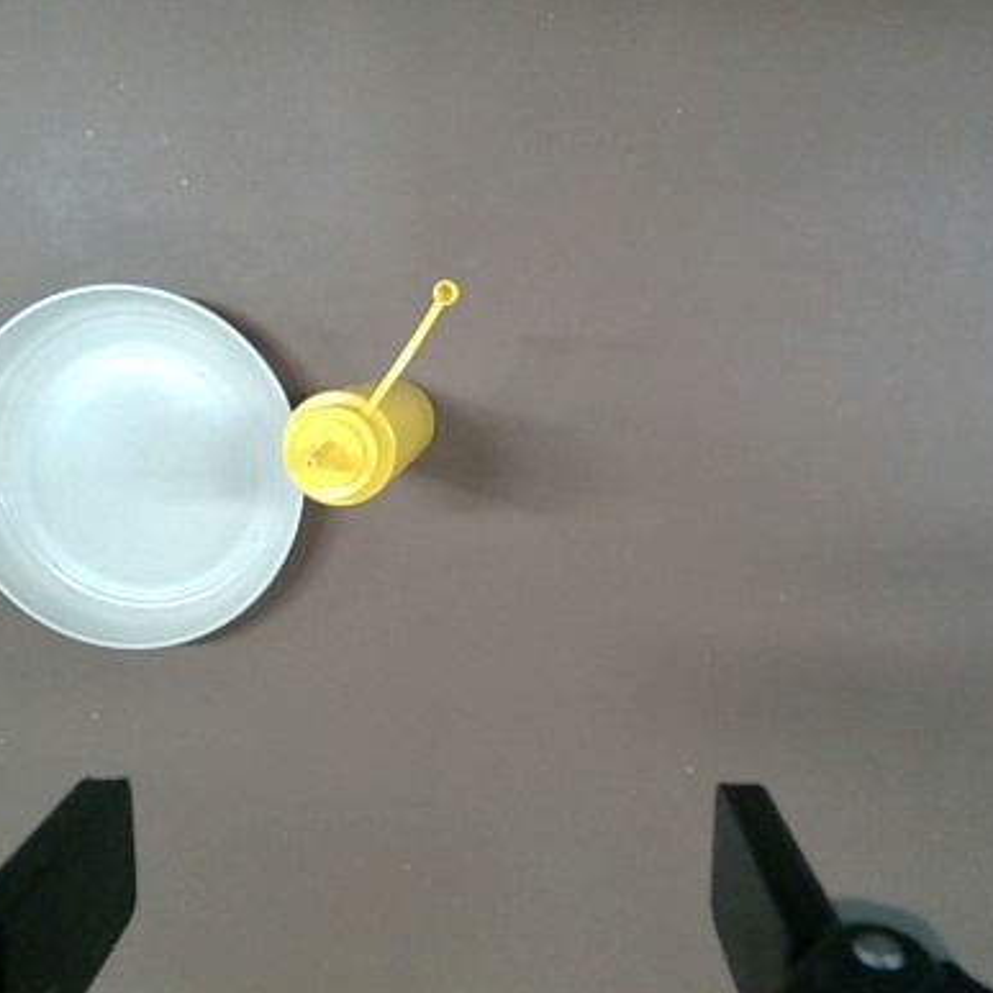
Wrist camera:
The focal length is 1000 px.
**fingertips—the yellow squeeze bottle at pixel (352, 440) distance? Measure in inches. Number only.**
9.5

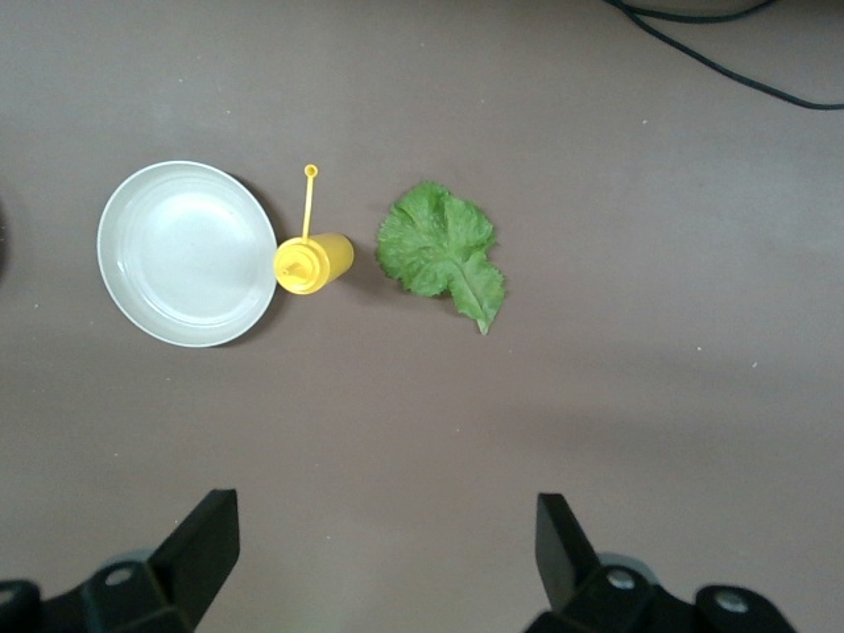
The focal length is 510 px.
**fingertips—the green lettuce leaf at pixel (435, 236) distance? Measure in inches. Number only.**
15.9

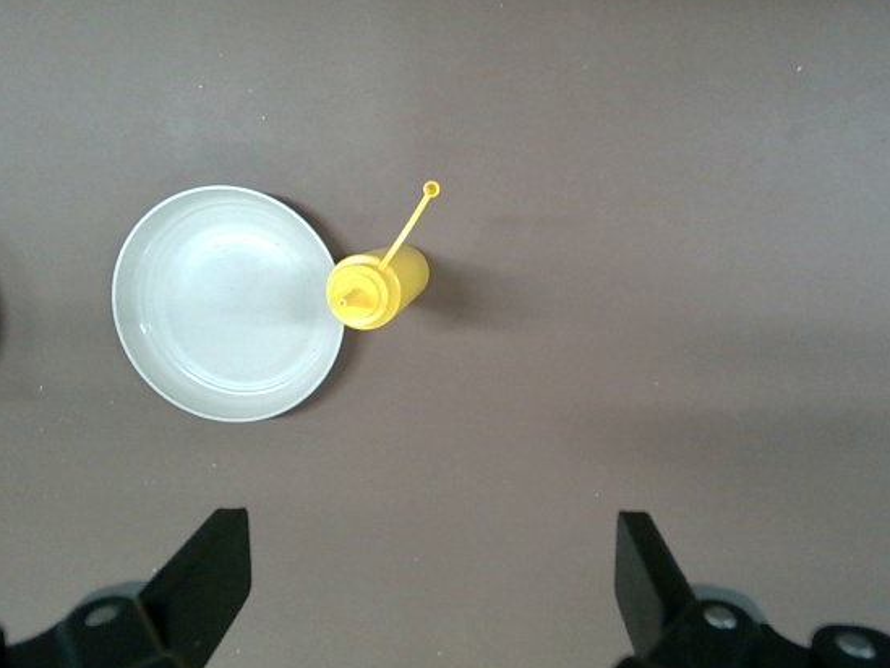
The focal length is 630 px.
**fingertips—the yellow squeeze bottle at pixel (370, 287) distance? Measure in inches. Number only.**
9.2

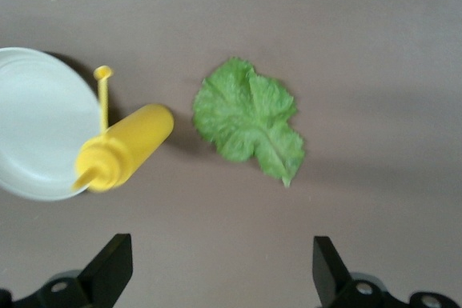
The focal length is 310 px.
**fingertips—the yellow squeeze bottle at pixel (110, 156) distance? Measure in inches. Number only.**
5.4

